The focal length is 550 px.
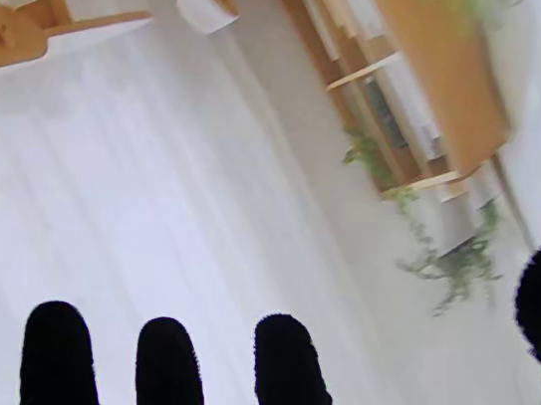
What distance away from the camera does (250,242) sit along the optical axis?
0.44 metres

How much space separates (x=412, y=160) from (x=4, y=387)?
412 mm

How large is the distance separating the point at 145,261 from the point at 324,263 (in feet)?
0.51

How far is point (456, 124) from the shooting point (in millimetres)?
606

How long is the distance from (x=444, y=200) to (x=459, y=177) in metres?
0.04

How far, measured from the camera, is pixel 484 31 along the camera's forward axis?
2.263 ft

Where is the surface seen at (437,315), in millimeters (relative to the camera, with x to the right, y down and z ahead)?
(154, 107, 527)

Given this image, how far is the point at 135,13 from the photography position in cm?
45.0

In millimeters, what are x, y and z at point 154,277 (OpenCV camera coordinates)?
(-87, 56, 397)

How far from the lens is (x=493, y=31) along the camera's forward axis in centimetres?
70.1

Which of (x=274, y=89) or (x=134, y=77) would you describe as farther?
(x=274, y=89)

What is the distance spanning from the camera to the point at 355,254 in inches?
19.25

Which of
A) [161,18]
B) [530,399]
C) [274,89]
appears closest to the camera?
[161,18]

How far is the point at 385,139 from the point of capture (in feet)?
1.77

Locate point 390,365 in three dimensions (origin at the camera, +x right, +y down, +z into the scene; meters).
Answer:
(0.102, 0.143, 0.483)

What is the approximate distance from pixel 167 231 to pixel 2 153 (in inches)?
5.19

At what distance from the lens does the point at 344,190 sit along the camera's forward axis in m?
0.50

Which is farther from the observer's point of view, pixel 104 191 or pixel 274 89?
pixel 274 89

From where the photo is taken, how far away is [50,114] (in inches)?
15.44

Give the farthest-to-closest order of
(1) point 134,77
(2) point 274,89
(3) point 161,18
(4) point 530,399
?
1. (4) point 530,399
2. (2) point 274,89
3. (3) point 161,18
4. (1) point 134,77

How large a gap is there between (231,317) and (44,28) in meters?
0.27

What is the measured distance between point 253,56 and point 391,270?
0.750 feet

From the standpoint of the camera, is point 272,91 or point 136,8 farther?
point 272,91
